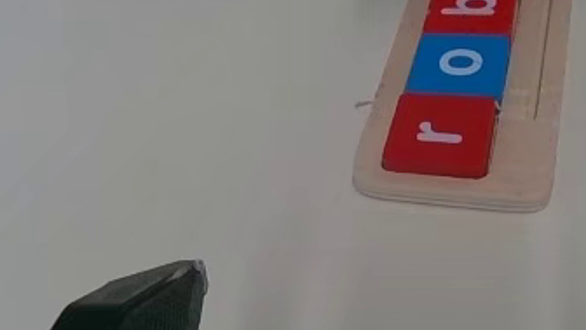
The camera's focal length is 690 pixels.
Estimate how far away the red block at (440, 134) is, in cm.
20.3
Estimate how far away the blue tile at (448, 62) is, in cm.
22.5
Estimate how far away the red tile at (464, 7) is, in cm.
24.1
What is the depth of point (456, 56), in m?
0.222
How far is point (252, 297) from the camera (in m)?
0.185
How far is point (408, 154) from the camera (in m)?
0.200
